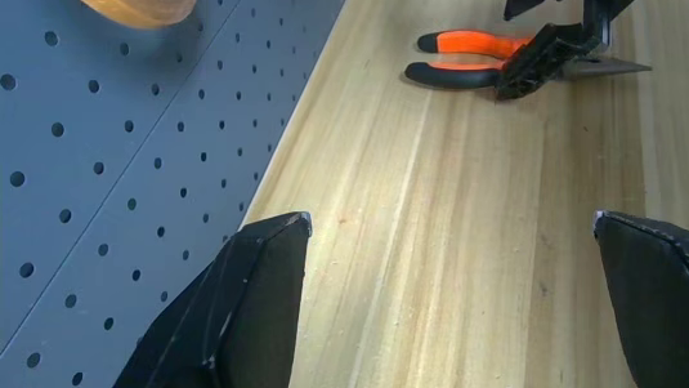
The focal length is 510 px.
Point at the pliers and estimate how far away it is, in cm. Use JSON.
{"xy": [554, 54], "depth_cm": 29.6}
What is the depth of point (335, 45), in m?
0.419
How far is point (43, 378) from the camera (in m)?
0.204
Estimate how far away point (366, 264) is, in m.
0.294
